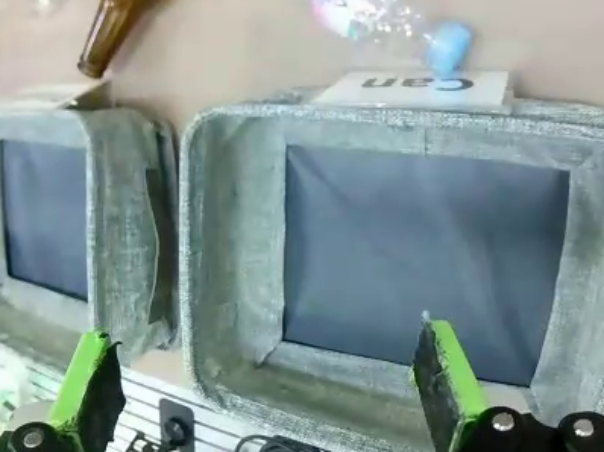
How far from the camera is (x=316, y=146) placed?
0.389 m

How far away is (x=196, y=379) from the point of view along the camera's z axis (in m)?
0.391

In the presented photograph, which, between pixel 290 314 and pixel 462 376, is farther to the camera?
pixel 290 314

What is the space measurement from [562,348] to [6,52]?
1.952ft

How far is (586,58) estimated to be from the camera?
0.310 m

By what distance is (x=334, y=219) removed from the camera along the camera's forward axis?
0.401 meters

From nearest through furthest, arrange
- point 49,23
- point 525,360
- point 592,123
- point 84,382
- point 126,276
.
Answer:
point 84,382
point 592,123
point 525,360
point 126,276
point 49,23

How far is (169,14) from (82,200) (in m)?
0.202

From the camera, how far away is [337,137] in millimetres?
379

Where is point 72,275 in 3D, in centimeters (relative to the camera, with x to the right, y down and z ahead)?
(-23.9, 5.4, 54.1)

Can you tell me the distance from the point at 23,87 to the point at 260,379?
386mm

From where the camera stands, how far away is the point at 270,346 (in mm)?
443

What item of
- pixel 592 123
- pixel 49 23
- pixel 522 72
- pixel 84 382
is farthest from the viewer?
pixel 49 23

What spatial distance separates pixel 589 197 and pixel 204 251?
0.261 meters

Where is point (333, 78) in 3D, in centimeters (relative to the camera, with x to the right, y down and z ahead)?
(2.3, -10.5, 38.5)

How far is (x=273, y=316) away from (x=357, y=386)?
0.286 feet

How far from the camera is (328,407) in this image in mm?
399

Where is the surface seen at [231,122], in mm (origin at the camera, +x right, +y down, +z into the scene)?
(-47, -70, 367)

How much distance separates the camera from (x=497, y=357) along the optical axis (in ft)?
1.237

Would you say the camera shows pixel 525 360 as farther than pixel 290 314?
No

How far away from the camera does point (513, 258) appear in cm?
35.7

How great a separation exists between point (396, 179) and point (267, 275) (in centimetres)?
12.8

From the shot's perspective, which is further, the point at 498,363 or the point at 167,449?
the point at 167,449
